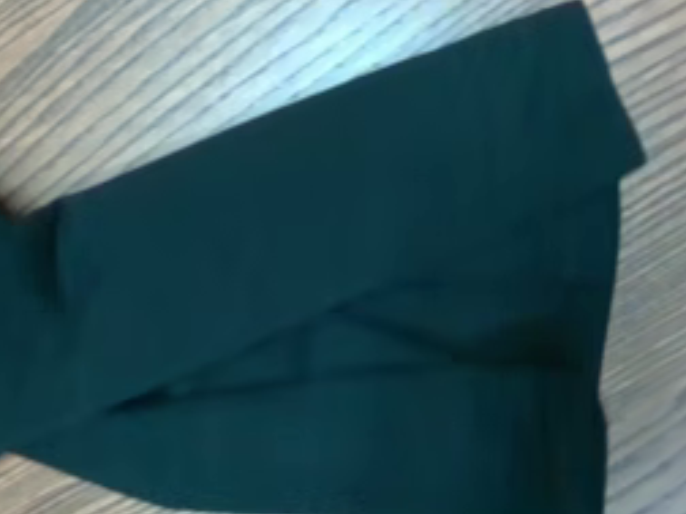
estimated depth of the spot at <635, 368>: 38 cm.
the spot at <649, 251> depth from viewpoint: 38 cm.
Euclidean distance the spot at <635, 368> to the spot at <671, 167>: 9 cm.
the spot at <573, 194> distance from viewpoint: 38 cm.
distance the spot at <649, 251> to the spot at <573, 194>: 4 cm.
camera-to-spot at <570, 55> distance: 37 cm.
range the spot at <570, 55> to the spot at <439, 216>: 8 cm.
